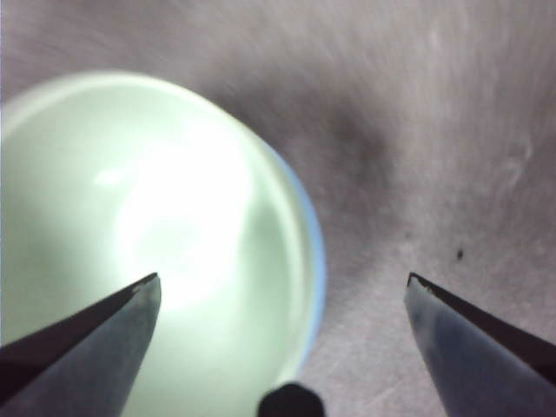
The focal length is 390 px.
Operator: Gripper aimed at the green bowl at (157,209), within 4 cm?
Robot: No
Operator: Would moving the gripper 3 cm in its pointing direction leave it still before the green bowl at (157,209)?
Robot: Yes
